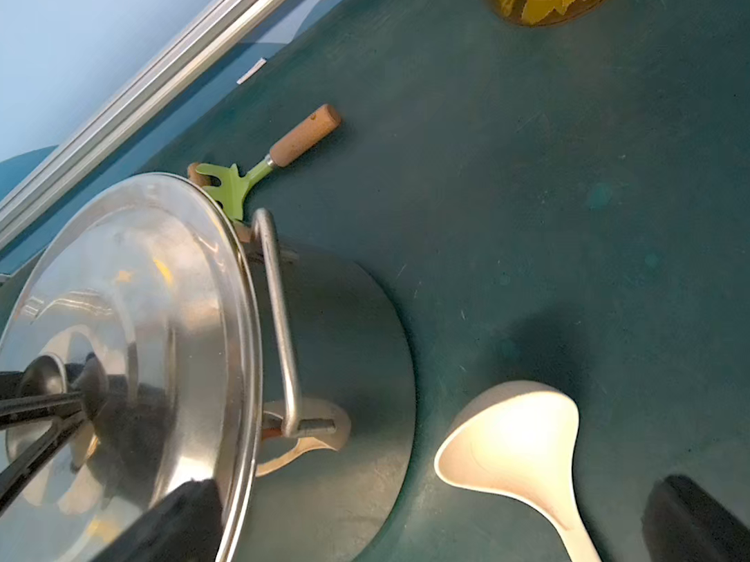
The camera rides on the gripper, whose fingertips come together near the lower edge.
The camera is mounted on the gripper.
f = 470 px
(1) tcp to the pot located at 246,355 along the approach axis, how far
Options: 0.116 metres | 0.064 metres
Solution: 0.116 metres
(2) tcp to the spoon located at 509,445 along the approach axis, how far
Options: 0.138 metres | 0.205 metres
Solution: 0.138 metres
(3) tcp to the lid located at 135,298 along the approach axis, how far
Options: 0.151 metres | 0.308 metres
Solution: 0.151 metres
